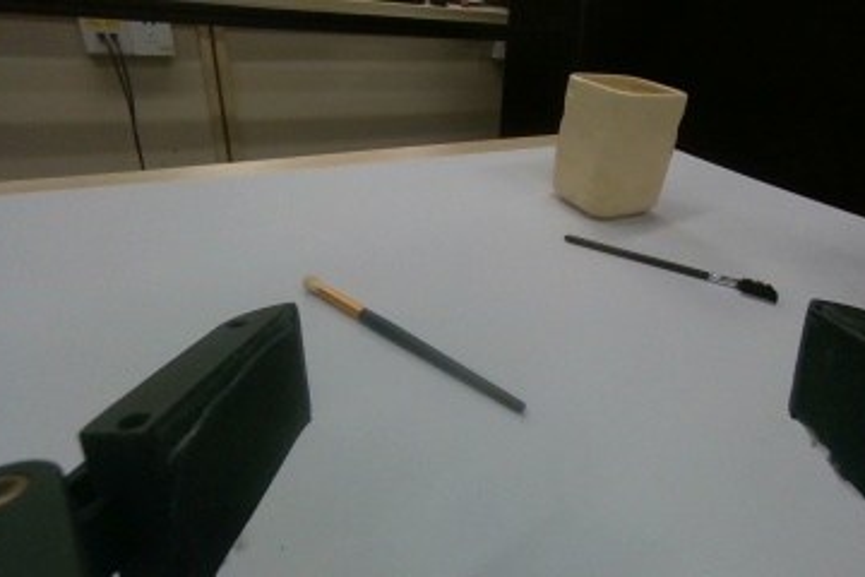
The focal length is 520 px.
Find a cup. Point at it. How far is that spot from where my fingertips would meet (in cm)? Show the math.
Where the fingertips would meet: pixel (542, 323), depth: about 11.4 cm
Cup: pixel (623, 109), depth: about 41.0 cm
Forward = object depth - fingertip depth = 41.0 - 11.4 = 29.6 cm
Right of the fingertips: about 8.9 cm
Down from the fingertips: about -14.9 cm
Total distance = sqrt(forward^2 + right^2 + down^2) = sqrt(29.6^2 + 8.9^2 + (-14.9)^2) = 34.3 cm
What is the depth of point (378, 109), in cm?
166.5
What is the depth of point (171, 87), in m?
1.279
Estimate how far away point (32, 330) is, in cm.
25.5
